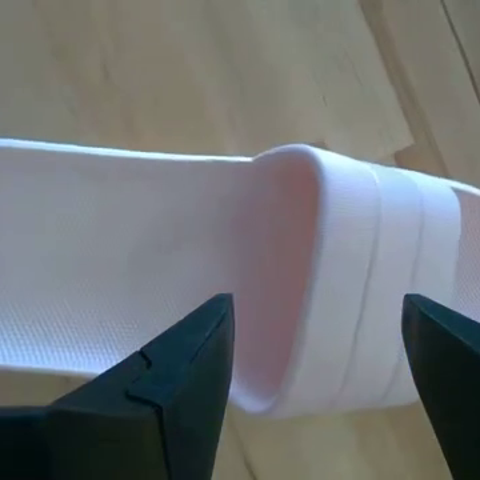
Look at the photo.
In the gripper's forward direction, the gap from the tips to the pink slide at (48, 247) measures 1.7 in.
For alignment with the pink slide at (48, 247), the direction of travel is left.
